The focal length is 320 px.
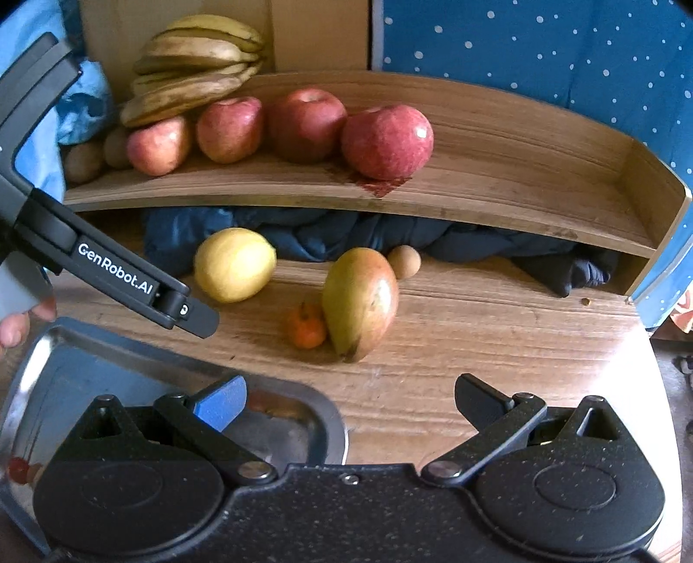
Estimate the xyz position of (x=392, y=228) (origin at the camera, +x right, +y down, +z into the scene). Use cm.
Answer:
(3.3, -5.5, 25.2)

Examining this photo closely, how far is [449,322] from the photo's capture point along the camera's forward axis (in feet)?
0.775

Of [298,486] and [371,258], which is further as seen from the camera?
[371,258]

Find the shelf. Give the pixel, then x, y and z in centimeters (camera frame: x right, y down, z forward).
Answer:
(498, 182), at (12.6, -9.9, 24.3)

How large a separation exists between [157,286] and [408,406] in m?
0.161

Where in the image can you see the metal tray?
(52, 373)

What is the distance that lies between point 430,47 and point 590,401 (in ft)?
0.942

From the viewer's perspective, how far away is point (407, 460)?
17.4cm

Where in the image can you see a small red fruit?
(18, 470)

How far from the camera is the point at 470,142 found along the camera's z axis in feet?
0.885

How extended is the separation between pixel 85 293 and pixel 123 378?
0.440 ft

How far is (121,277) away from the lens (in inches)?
4.82

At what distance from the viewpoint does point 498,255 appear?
281mm

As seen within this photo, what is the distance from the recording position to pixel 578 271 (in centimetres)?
23.7

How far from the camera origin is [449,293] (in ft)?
0.834

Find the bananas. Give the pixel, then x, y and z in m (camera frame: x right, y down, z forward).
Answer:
(195, 82), at (-0.127, -0.176, 0.198)

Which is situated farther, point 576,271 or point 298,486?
point 576,271

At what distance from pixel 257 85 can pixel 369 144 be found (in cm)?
14.3

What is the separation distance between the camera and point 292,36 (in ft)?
0.726

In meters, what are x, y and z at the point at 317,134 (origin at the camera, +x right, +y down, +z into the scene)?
(-0.026, -0.126, 0.224)

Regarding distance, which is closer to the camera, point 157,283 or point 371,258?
point 157,283
